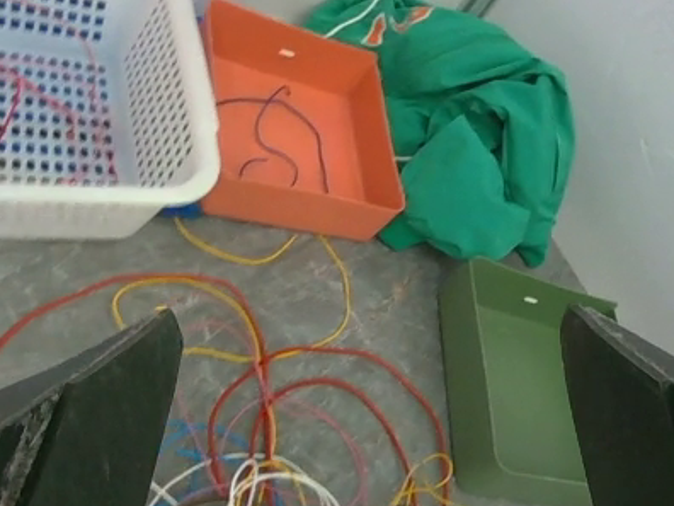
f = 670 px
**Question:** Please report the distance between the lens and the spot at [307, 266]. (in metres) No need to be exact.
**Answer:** 0.60 metres

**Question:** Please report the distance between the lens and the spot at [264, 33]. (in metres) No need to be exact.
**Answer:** 0.65 metres

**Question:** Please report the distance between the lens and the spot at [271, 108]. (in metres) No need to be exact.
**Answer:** 0.68 metres

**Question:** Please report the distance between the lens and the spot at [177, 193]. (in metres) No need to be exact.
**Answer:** 0.42 metres

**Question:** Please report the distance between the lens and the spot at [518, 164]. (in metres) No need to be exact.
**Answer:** 0.66 metres

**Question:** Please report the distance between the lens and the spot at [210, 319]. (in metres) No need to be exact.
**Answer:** 0.52 metres

